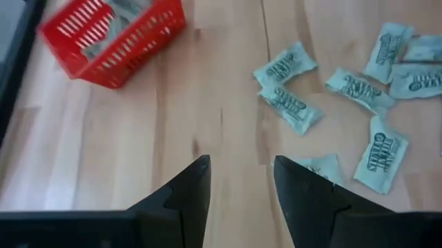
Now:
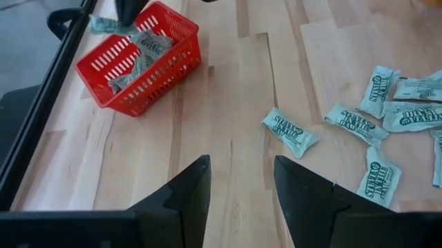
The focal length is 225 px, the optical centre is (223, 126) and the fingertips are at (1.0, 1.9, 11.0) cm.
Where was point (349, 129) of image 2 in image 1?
[352, 96]
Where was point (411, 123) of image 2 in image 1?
[422, 89]
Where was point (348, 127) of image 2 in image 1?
[351, 95]
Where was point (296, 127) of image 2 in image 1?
[298, 101]
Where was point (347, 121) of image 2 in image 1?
[350, 88]
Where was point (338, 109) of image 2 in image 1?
[341, 74]
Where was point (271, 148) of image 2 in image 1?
[265, 119]
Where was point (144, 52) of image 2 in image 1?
[118, 12]
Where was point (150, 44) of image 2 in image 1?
[125, 2]
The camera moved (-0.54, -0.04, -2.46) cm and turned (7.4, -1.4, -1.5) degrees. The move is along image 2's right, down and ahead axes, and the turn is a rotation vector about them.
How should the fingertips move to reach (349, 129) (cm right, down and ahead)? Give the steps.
Same point in image 1: (352, 96)
Lens distortion: small
Corrected for the turn = (352, 96) rotated by (-7.4, 1.4, 1.5) degrees = (359, 128)
Shift in x = 359 - 349 = 10 px
Pixels from centre = 359 - 223 = 136 px
Depth = (focal length * move right - pixels from centre * move ahead) / shift = (225 * (-0.54) - 136 * (-2.46)) / 10 = (-121.5 - (-334.56)) / 10 = 213.06 / 10 = 21.3 cm
Right of the camera ≈ 12.1 cm
Down from the camera ≈ 0.3 cm
From the fingertips = (right, down, depth) - fingertips = (12.1, 0.3, 21.3) - (1.0, 1.9, 11.0) = (11.1, -1.6, 10.3) cm
Between the fingers? no
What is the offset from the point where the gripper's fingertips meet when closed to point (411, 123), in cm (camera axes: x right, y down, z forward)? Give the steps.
Same point in image 1: (422, 89)
Lens distortion: small
Corrected for the turn = (422, 89) rotated by (-7.4, 1.4, 1.5) degrees = (430, 123)
Shift in x = 430 - 411 = 19 px
Pixels from centre = 430 - 223 = 207 px
Depth = (focal length * move right - pixels from centre * move ahead) / shift = (225 * (-0.54) - 207 * (-2.46)) / 19 = (-121.5 - (-509.22)) / 19 = 387.72 / 19 = 20.4 cm
Right of the camera ≈ 17.4 cm
Down from the camera ≈ -0.2 cm
From the fingertips = (right, down, depth) - fingertips = (17.4, -0.2, 20.4) - (1.0, 1.9, 11.0) = (16.4, -2.1, 9.4) cm
Between the fingers? no
